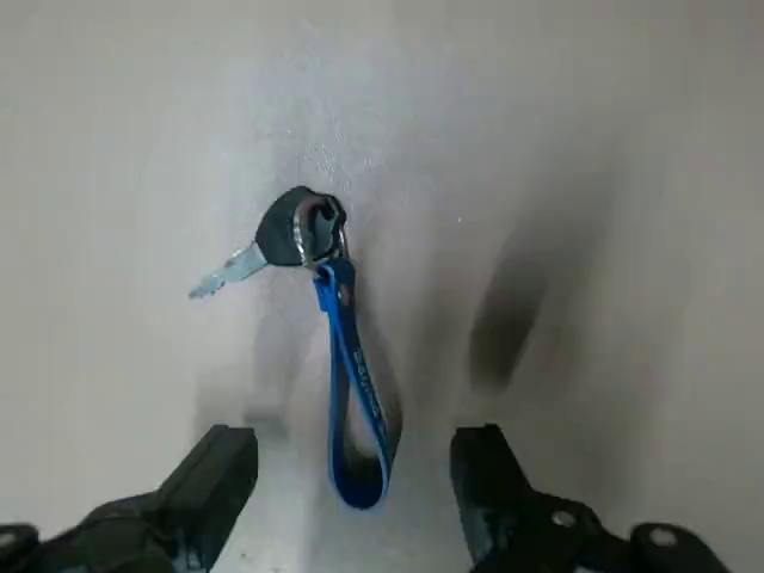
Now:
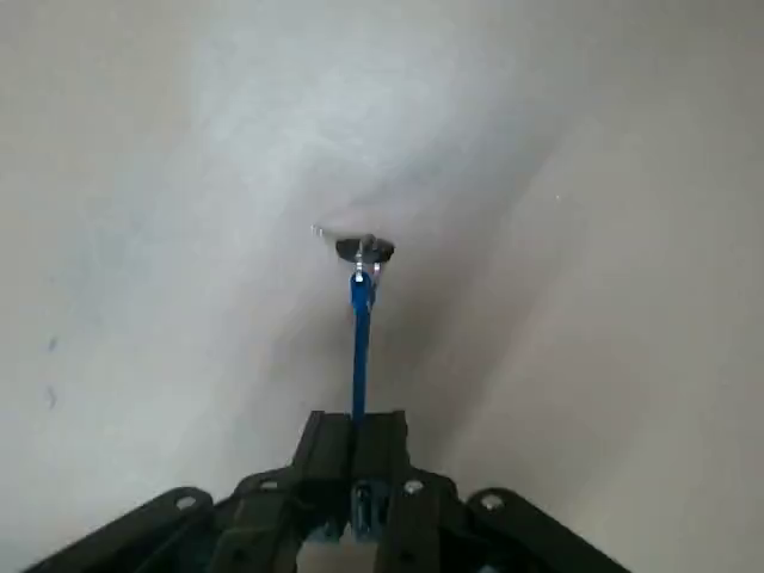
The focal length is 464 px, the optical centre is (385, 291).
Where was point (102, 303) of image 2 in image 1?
out of view
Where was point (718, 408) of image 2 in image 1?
out of view
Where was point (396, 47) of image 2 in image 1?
[164, 99]
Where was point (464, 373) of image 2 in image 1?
[424, 513]
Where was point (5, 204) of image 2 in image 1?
out of view
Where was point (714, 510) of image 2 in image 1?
out of view
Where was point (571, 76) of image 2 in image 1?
[425, 51]
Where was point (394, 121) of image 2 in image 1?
[196, 199]
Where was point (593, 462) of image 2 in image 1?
out of view
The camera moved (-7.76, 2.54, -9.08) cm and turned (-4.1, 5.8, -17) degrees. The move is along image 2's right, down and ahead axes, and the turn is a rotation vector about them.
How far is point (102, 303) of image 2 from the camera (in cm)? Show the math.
Same point in image 1: out of view, so can't triangulate
Depth ≈ 26.8 cm
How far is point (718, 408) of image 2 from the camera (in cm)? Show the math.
Same point in image 1: out of view, so can't triangulate
Depth ≈ 29.9 cm
